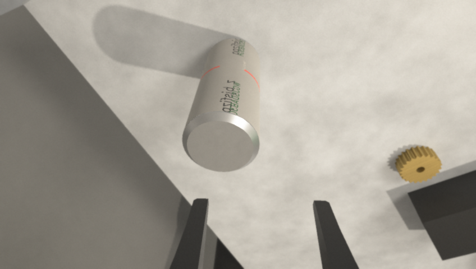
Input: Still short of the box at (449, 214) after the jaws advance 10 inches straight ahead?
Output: no
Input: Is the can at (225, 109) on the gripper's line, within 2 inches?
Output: yes
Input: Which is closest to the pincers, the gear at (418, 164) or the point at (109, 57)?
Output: the point at (109, 57)
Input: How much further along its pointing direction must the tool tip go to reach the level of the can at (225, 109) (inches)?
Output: 2.7 inches
